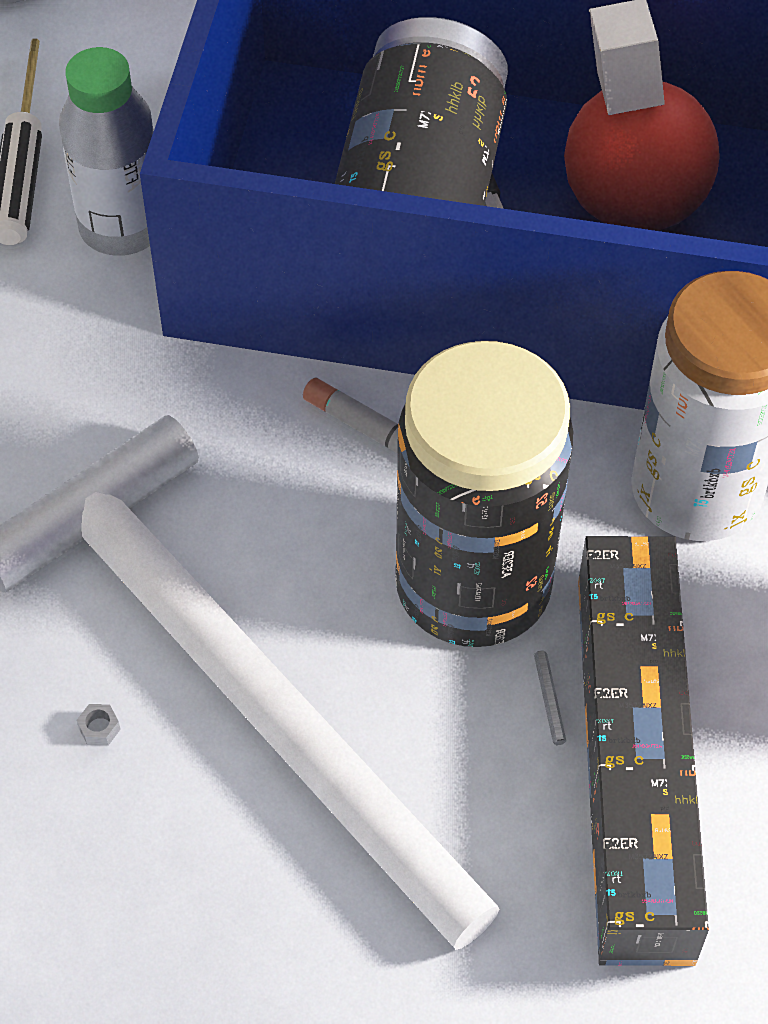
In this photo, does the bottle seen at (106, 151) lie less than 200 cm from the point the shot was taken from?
Yes.

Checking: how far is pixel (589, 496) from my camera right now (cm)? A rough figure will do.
98

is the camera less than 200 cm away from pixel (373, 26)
Yes.

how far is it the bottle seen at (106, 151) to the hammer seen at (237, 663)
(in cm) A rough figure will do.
26

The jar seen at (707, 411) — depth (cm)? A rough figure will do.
87

